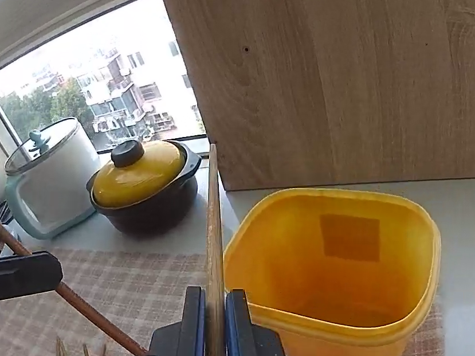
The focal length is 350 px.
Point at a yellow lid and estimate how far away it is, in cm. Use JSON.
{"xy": [137, 171], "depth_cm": 48.6}
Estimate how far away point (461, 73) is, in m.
0.319
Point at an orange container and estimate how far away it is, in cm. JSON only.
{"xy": [338, 270], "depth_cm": 30.3}
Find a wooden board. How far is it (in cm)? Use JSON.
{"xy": [366, 21], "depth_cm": 33.3}
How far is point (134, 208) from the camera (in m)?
0.468
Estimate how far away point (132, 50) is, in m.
0.580
